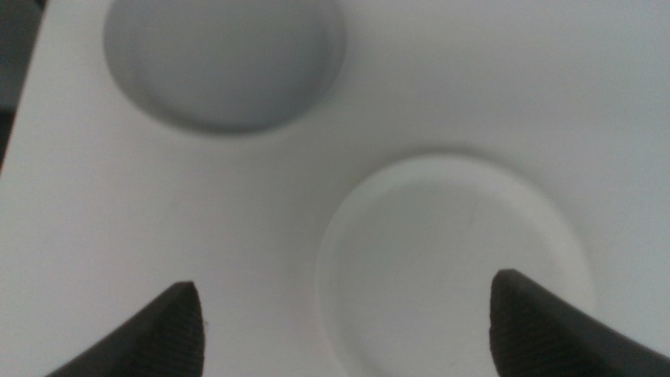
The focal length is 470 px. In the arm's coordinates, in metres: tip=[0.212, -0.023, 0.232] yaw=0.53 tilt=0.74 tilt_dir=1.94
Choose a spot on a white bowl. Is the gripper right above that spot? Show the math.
White bowl: pixel (450, 261)
Where the gripper would land: (300, 349)
Offset right in the picture ≈ 0.108 m
Offset up in the picture ≈ 0.058 m
Picture right, in the arm's axes = (cos(yaw), sin(yaw)) = (cos(0.53), sin(0.53)) = (0.863, 0.506)
Picture up, in the arm's axes = (-sin(yaw), cos(yaw)) = (-0.506, 0.863)
Move = offset right · picture right + offset up · picture up = 0.108 · (0.863, 0.506) + 0.058 · (-0.506, 0.863) = (0.064, 0.105) m
Target = tip + move = (0.212, -0.023) + (0.064, 0.105) = (0.276, 0.082) m
Distance to move = √(0.064² + 0.105²) = 0.123 m
Lined up (within 0.02 m)? 0.123 ≥ 0.02, so no
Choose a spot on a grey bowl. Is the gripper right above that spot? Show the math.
Grey bowl: pixel (223, 58)
Where the gripper would land: (300, 349)
Offset right in the picture ≈ -0.063 m
Offset up in the picture ≈ 0.227 m
Picture right, in the arm's axes = (cos(yaw), sin(yaw)) = (cos(0.53), sin(0.53)) = (0.863, 0.506)
Picture up, in the arm's axes = (-sin(yaw), cos(yaw)) = (-0.506, 0.863)
Move = offset right · picture right + offset up · picture up = -0.063 · (0.863, 0.506) + 0.227 · (-0.506, 0.863) = (-0.169, 0.164) m
Target = tip + move = (0.212, -0.023) + (-0.169, 0.164) = (0.043, 0.141) m
Distance to move = √((-0.169)² + 0.164²) = 0.235 m
Lined up (within 0.02 m)? 0.235 ≥ 0.02, so no
